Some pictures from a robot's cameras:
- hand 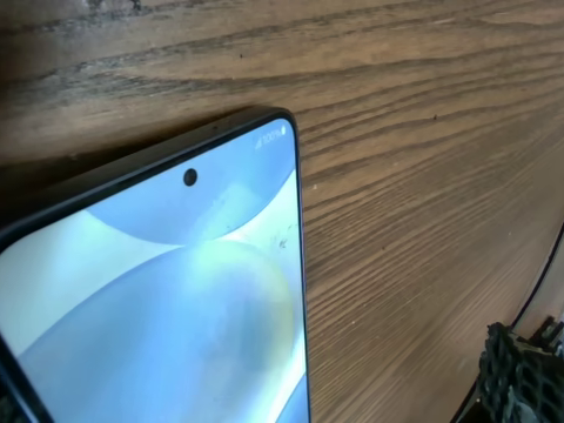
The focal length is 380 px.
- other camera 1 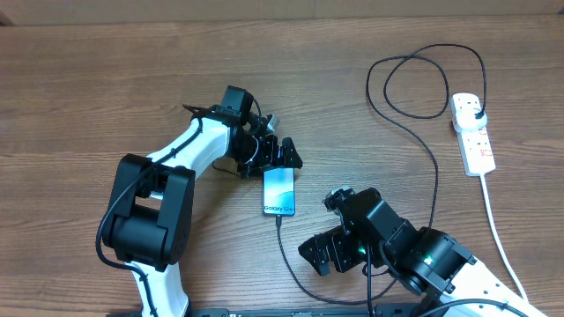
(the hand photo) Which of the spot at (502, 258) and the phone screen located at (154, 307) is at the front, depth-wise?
When the spot at (502, 258) and the phone screen located at (154, 307) are compared by distance to the camera, the closer is the phone screen located at (154, 307).

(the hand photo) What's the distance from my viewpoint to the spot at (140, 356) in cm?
The depth of the spot at (140, 356) is 8.9 centimeters.

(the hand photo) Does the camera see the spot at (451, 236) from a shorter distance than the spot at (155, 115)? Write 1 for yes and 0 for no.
0

